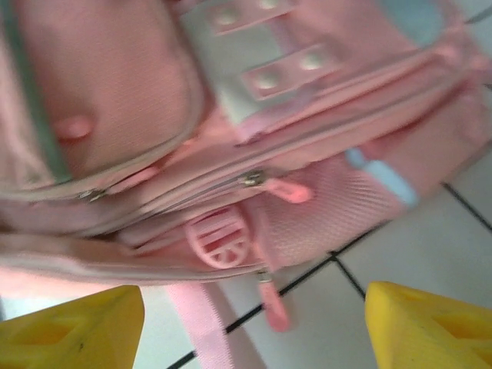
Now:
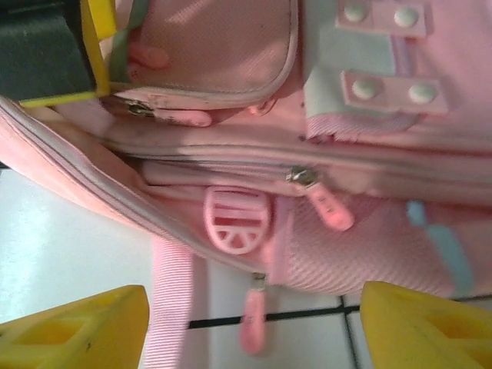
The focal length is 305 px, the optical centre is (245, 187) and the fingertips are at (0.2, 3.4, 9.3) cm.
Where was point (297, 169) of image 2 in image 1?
[248, 174]
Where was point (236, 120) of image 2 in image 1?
[178, 157]
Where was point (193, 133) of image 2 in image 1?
[148, 186]
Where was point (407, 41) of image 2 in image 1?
[281, 19]
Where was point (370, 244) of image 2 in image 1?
[332, 200]
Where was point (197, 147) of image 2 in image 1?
[158, 199]
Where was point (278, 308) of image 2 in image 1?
[287, 283]
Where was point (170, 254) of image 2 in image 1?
[184, 293]
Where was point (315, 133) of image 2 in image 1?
[248, 137]
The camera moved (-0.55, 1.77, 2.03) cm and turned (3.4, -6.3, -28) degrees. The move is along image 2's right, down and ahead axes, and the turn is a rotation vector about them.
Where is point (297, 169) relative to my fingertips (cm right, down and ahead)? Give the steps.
In image 1: (248, 174)
Lens distortion: small
With the camera's turn undone = (248, 174) rotated by (-3.4, 6.3, 28) degrees = (282, 202)
Parallax in y = 202 - 169 = 33 px
Pixels from centre = 202 - 187 = 15 px
Depth = (focal length * move down - pixels from centre * move ahead) / parallax = (305 * 1.77 - 15 * 2.03) / 33 = (539.85 - 30.45) / 33 = 509.4 / 33 = 15.4 cm
Right of the camera = (x - centre x) * depth / focal length = (297 - 245) * 15.4 / 305 = 2.6 cm
Down from the camera = (y - centre y) * depth / focal length = (169 - 187) * 15.4 / 305 = -0.9 cm
Offset = (right, down, depth) - fingertips = (2.6, -0.9, 15.4) - (0.2, 3.4, 9.3) = (2.4, -4.3, 6.1) cm
Between the fingers? no
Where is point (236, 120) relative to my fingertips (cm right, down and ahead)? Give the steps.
In image 1: (178, 157)
Lens distortion: small
With the camera's turn undone = (178, 157) rotated by (-3.4, 6.3, 28) degrees = (229, 155)
Parallax in y = 155 - 120 = 35 px
Pixels from centre = 155 - 187 = -32 px
Depth = (focal length * move down - pixels from centre * move ahead) / parallax = (305 * 1.77 - (-32) * 2.03) / 35 = (539.85 - (-64.96)) / 35 = 604.81 / 35 = 17.3 cm
Right of the camera = (x - centre x) * depth / focal length = (236 - 245) * 17.3 / 305 = -0.5 cm
Down from the camera = (y - centre y) * depth / focal length = (120 - 187) * 17.3 / 305 = -3.8 cm
Offset = (right, down, depth) - fingertips = (-0.5, -3.8, 17.3) - (0.2, 3.4, 9.3) = (-0.7, -7.2, 8.0) cm
Between the fingers? no
